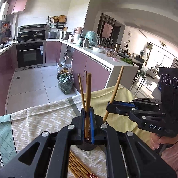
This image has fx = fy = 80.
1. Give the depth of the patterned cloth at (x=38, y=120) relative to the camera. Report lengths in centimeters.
25.5 centimeters
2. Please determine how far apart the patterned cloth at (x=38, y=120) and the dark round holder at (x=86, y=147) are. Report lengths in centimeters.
19.6 centimeters
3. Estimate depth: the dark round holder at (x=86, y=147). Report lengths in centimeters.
20.0 centimeters
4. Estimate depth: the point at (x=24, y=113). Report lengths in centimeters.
24.9 centimeters
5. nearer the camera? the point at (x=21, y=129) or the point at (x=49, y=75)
the point at (x=21, y=129)
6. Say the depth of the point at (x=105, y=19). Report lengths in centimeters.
260.7 centimeters
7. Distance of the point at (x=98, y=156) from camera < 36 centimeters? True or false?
true
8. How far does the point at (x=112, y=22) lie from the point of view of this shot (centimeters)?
289.1 centimeters
